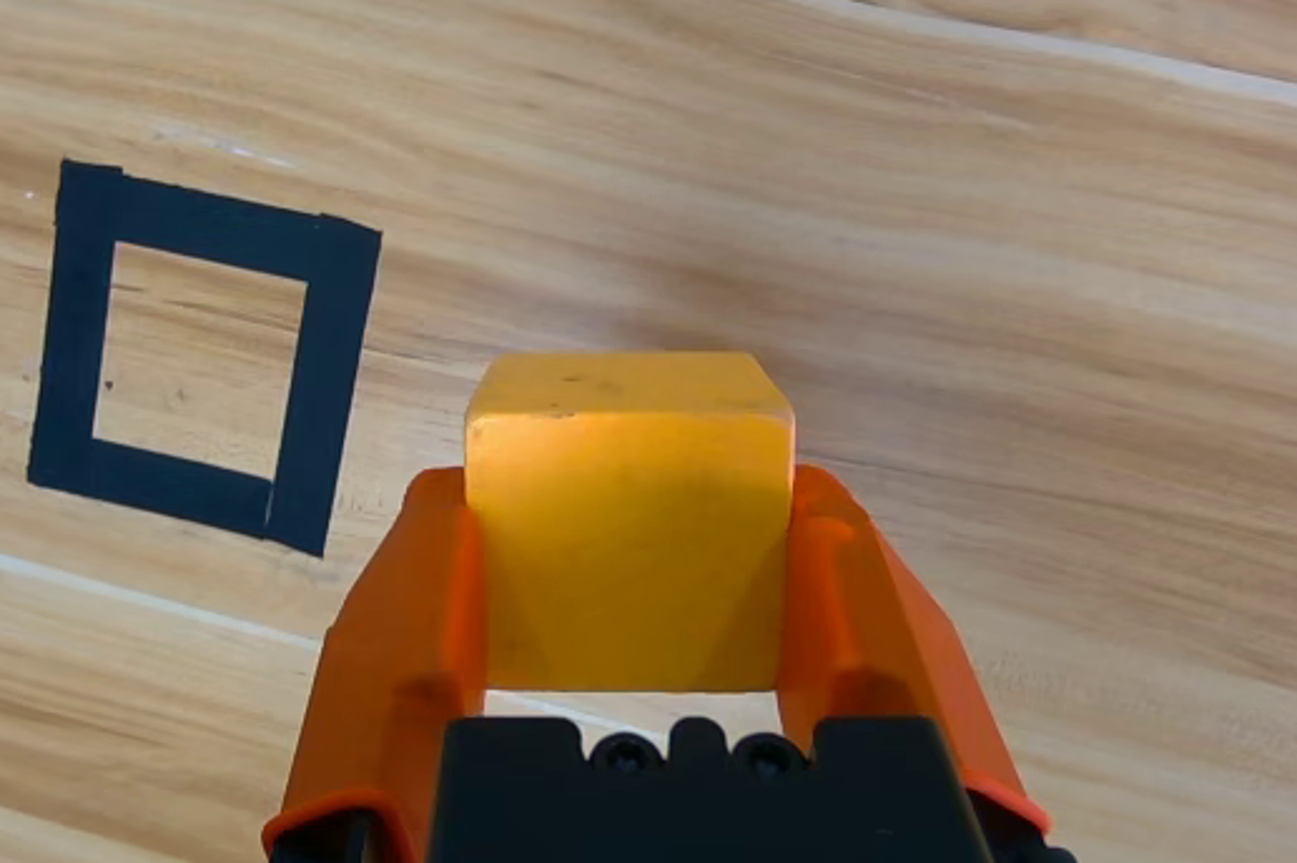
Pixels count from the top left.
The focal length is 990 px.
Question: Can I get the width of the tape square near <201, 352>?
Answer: About 0.101 metres.

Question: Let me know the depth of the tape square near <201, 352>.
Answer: About 0.300 metres.

